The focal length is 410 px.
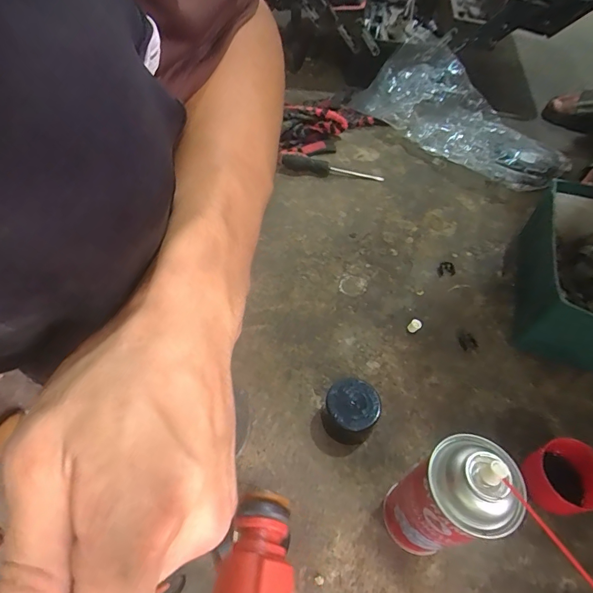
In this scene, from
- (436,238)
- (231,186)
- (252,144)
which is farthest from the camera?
(436,238)

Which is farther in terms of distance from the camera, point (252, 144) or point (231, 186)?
point (252, 144)

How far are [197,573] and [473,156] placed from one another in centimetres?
73.6

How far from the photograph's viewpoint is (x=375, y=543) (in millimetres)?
407

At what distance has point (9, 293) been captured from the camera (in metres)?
0.13

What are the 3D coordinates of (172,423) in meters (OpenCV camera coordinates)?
(-0.043, 0.045, 0.143)

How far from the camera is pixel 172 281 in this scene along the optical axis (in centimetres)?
17.7

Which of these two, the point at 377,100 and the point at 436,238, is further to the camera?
the point at 377,100

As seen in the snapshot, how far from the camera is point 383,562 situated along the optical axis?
15.67 inches

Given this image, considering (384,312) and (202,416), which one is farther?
(384,312)

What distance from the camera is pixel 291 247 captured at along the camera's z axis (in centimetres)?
63.8

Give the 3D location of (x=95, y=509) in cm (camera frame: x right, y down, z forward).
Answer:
(-6.0, 6.3, 12.2)

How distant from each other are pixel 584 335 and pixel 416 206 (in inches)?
12.81

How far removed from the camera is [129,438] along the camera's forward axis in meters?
0.13

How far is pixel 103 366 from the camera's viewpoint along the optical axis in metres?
0.15

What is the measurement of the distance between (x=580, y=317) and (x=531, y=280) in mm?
139

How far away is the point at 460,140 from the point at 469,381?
46.0 centimetres

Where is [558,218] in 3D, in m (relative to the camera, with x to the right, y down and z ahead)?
(0.384, -0.114, 0.598)

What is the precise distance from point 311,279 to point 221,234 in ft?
1.32

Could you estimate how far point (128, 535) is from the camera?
0.392ft

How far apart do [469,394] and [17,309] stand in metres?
0.49

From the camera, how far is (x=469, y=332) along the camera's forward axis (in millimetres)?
549

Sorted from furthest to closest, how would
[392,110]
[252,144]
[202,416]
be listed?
[392,110], [252,144], [202,416]
